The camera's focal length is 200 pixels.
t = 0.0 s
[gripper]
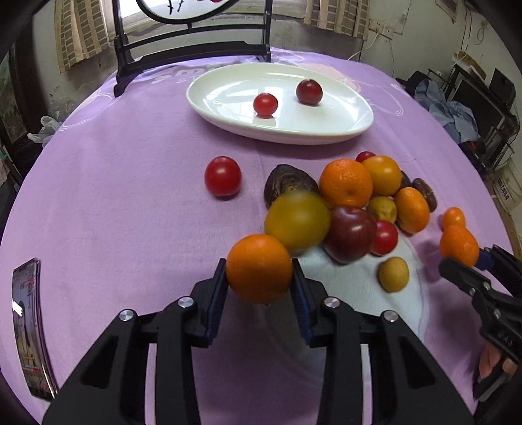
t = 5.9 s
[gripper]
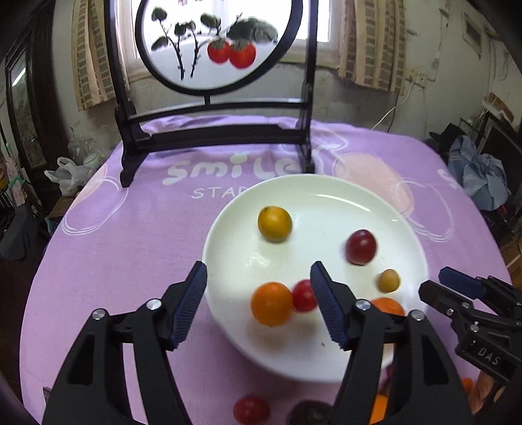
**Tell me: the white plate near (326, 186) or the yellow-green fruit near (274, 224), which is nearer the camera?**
yellow-green fruit

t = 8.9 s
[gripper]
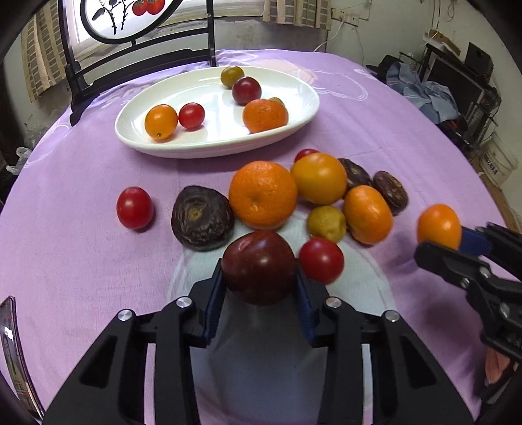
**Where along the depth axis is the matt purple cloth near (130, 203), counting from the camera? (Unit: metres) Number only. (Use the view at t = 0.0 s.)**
0.158

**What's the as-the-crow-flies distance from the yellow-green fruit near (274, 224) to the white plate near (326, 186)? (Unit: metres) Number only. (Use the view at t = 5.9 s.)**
0.113

